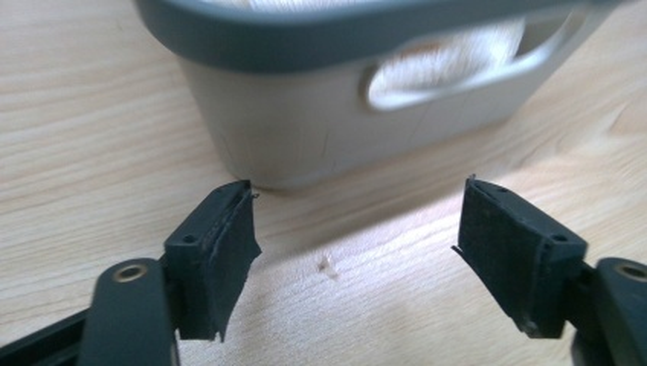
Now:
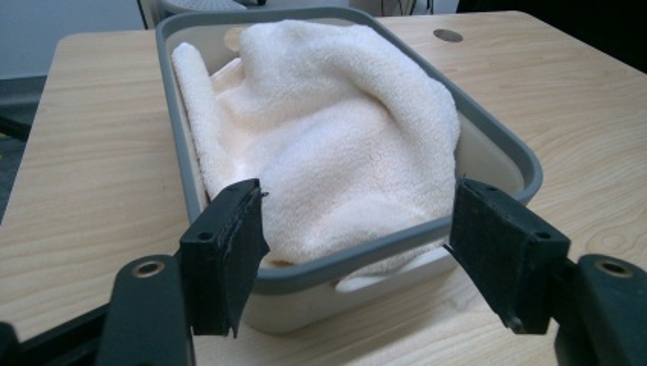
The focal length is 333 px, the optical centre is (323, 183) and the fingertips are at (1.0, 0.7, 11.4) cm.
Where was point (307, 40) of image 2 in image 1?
out of view
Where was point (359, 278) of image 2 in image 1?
[399, 92]
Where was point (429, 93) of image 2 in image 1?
out of view
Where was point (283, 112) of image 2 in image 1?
out of view
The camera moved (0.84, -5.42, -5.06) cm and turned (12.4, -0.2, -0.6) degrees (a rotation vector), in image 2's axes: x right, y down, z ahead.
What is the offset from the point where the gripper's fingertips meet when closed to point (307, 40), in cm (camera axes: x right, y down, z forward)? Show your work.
Same point in image 1: out of view, so can't triangulate
Depth ≈ 24.8 cm
Right of the camera = (x − centre x) × depth / focal length = (307 − 323) × 24.8 / 333 = -1.2 cm
Down from the camera = (y − centre y) × depth / focal length = (40 − 183) × 24.8 / 333 = -10.6 cm
From the fingertips = (right, down, depth) − fingertips = (-1.2, -10.6, 24.8) − (1.0, 0.7, 11.4) = (-2.2, -11.3, 13.4) cm
Would the fingertips close on that exact spot? no
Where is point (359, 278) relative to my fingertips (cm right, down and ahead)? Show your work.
Same point in image 1: (399, 92)
Lens distortion: small
Corrected for the turn = (399, 92) rotated by (-12.4, 0.2, 0.6) degrees = (398, 167)
Shift in y = 167 − 278 = -111 px
Pixels from centre = 167 − 183 = -16 px
Depth = (focal length × move down − pixels from centre × move ahead) / shift = (333 × (-5.42) − (-16) × (-5.06)) / (-111) = (-1804.86 − 80.96) / (-111) = -1885.82 / (-111) = 17.0 cm
Right of the camera = (x − centre x) × depth / focal length = (359 − 323) × 17.0 / 333 = 1.8 cm
Down from the camera = (y − centre y) × depth / focal length = (278 − 183) × 17.0 / 333 = 4.8 cm
From the fingertips = (right, down, depth) − fingertips = (1.8, 4.8, 17.0) − (1.0, 0.7, 11.4) = (0.8, 4.1, 5.6) cm
Would the fingertips close on that exact spot? no
